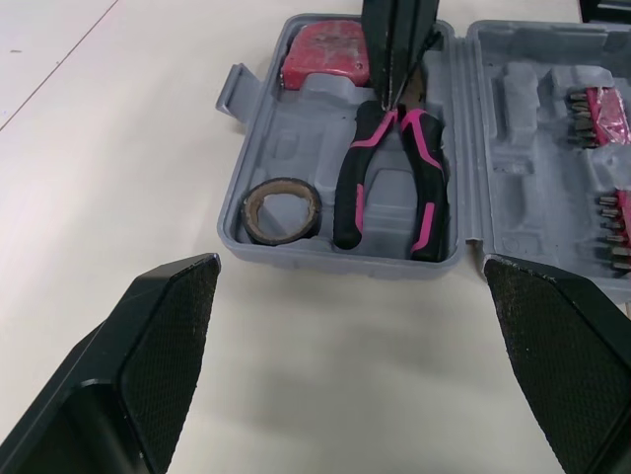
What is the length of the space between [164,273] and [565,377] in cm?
7.9

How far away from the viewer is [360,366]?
0.169 m

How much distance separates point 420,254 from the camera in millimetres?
180

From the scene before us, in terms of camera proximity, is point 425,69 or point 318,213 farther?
point 425,69

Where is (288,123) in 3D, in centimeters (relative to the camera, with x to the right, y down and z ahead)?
(-1.7, -7.0, 24.5)

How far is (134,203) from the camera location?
225 mm

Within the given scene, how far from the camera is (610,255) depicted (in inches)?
7.30

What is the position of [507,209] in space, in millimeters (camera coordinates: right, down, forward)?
(99, -13, 201)

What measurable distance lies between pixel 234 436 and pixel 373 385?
61mm

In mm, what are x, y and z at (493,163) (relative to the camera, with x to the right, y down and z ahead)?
(99, -40, 216)

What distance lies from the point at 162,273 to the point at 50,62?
33.3 cm

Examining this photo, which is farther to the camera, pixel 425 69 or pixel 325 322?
pixel 425 69

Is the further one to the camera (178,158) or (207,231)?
(178,158)

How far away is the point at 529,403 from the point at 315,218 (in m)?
0.132

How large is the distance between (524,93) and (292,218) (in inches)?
6.40

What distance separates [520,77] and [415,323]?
0.570 feet

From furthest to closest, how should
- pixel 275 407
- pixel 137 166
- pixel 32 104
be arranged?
pixel 32 104 → pixel 137 166 → pixel 275 407

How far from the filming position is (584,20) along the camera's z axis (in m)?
0.295

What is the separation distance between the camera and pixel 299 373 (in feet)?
0.552

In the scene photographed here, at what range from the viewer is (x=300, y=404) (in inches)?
6.40

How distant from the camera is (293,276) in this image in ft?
0.634

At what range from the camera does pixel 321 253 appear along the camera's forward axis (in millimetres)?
178

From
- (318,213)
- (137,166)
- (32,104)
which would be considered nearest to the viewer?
(318,213)
